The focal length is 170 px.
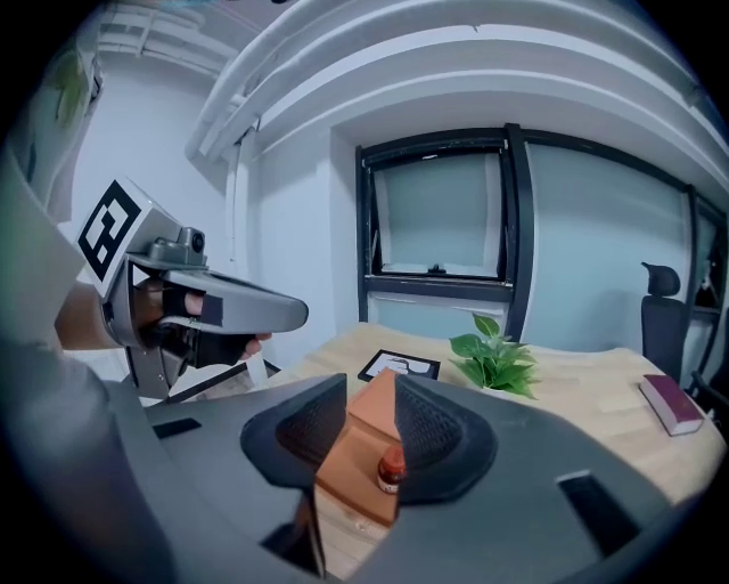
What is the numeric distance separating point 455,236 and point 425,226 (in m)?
0.20

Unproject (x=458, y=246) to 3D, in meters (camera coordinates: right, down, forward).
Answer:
(0.590, -0.281, 0.995)

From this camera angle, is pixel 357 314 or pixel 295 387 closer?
pixel 295 387

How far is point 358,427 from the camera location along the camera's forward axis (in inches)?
10.88

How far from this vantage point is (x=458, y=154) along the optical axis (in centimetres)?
72.7

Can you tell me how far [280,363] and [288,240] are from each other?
41.06 inches

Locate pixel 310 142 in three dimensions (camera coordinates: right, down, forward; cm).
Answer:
(-33.0, -89.7, 81.7)

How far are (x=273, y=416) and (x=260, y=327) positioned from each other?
6.9 centimetres

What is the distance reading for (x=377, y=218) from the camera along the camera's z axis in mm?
1134

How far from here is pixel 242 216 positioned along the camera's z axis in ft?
3.17

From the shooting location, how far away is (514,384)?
8.85 inches

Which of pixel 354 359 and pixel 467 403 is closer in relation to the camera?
pixel 467 403

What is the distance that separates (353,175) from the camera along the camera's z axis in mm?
971

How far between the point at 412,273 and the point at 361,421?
1.02 metres

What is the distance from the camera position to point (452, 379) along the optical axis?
41.2 centimetres

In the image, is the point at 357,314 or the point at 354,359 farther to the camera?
the point at 357,314

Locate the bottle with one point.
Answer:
(391, 468)

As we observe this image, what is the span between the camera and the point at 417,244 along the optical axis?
3.666 ft
